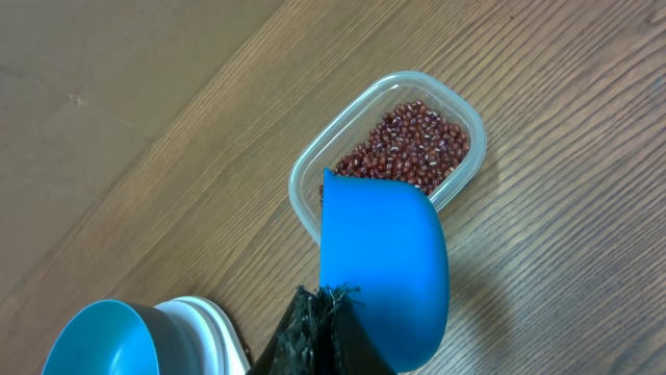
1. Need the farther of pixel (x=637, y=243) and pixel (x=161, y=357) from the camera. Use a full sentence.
Between pixel (x=637, y=243) and pixel (x=161, y=357), the object deeper in the scene is pixel (x=161, y=357).
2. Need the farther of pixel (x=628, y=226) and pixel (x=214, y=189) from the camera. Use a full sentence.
Between pixel (x=628, y=226) and pixel (x=214, y=189), the object deeper in the scene is pixel (x=214, y=189).
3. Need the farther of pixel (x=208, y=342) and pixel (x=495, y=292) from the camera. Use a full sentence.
Between pixel (x=208, y=342) and pixel (x=495, y=292), the object deeper in the scene is pixel (x=208, y=342).
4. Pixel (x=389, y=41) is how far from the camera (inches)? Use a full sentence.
The depth at pixel (x=389, y=41) is 15.1 in.
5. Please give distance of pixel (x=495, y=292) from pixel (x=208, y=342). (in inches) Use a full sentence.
distance from pixel (x=495, y=292) to pixel (x=208, y=342) is roughly 10.6 in
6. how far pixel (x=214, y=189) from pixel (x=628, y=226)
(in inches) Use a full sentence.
distance from pixel (x=214, y=189) to pixel (x=628, y=226) is roughly 16.4 in
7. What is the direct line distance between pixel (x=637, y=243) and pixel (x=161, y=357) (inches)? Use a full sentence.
distance from pixel (x=637, y=243) to pixel (x=161, y=357) is roughly 14.8 in
